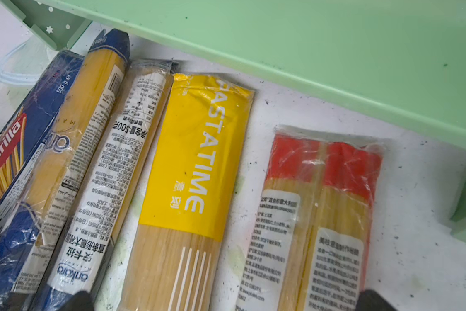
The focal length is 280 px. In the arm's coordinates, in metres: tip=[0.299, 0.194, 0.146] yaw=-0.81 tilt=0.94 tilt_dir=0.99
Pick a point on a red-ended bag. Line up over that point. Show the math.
Red-ended bag: pixel (316, 228)
Spot straight below the gripper: (268, 297)
Error right in the picture ≈ 0.037 m
Error up in the picture ≈ 0.040 m
Picture right, in the arm's axes = (cos(yaw), sin(yaw)) = (cos(-0.81), sin(-0.81)) = (0.689, -0.724)
Picture up, in the arm's axes = (-sin(yaw), cos(yaw)) = (0.724, 0.689)
Move = error right × picture right + error up × picture up = 0.037 × (0.689, -0.724) + 0.040 × (0.724, 0.689) = (0.054, 0.001) m
New position = tip + move = (0.299, 0.194) + (0.054, 0.001) = (0.353, 0.195) m
Length of the move = √(0.054² + 0.001²) = 0.054 m
Lined up to begin with (within 0.02 m)? 0.054 ≥ 0.02, so no
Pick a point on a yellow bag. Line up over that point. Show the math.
Yellow bag: pixel (196, 150)
Spot straight below the gripper: (268, 297)
Error right in the picture ≈ -0.057 m
Error up in the picture ≈ 0.108 m
Picture right, in the arm's axes = (cos(yaw), sin(yaw)) = (cos(-0.81), sin(-0.81)) = (0.689, -0.724)
Picture up, in the arm's axes = (-sin(yaw), cos(yaw)) = (0.724, 0.689)
Move = error right × picture right + error up × picture up = -0.057 × (0.689, -0.724) + 0.108 × (0.724, 0.689) = (0.039, 0.116) m
New position = tip + move = (0.299, 0.194) + (0.039, 0.116) = (0.338, 0.310) m
Length of the move = √(0.039² + 0.116²) = 0.122 m
Lined up to begin with (within 0.02 m)? 0.122 ≥ 0.02, so no
